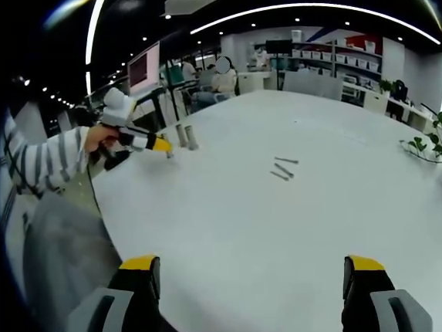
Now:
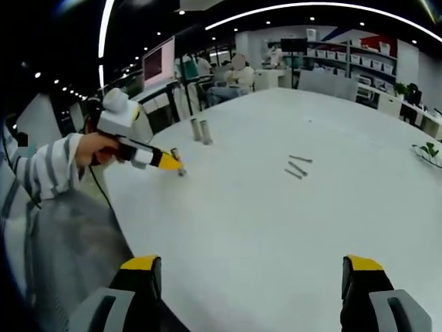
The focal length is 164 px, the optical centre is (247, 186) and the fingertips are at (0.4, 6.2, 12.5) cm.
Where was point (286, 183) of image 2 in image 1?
[274, 185]
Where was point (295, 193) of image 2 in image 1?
[284, 194]
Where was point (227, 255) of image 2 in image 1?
[218, 259]
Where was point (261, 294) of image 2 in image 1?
[256, 297]
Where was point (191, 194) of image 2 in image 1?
[179, 198]
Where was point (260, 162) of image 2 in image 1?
[246, 165]
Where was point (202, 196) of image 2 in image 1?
[190, 200]
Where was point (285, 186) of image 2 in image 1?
[273, 187]
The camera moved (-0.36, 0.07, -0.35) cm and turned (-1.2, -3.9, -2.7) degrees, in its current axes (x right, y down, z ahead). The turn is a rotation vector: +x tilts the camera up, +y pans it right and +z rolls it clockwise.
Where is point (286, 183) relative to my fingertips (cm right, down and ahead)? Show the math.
In image 1: (274, 185)
Lens distortion: small
Without the rotation = (274, 185) rotated by (1.2, 3.9, 2.7) degrees = (286, 183)
Parallax in x = 286 - 286 = 0 px, too small to triangulate
Depth ≈ 28.4 cm
Right of the camera ≈ 7.0 cm
Down from the camera ≈ -0.6 cm
Offset = (right, down, depth) - fingertips = (7.0, -0.6, 28.4) - (0.4, 6.2, 12.5) = (6.6, -6.8, 15.9) cm
Between the fingers? no
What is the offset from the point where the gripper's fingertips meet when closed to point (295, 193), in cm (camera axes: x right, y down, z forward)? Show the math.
In image 1: (284, 194)
Lens distortion: small
Without the rotation = (284, 194) rotated by (1.2, 3.9, 2.7) degrees = (296, 193)
Parallax in x = 296 - 295 = 1 px, too small to triangulate
Depth ≈ 26.5 cm
Right of the camera ≈ 8.1 cm
Down from the camera ≈ 1.1 cm
Offset = (right, down, depth) - fingertips = (8.1, 1.1, 26.5) - (0.4, 6.2, 12.5) = (7.7, -5.1, 14.0) cm
Between the fingers? no
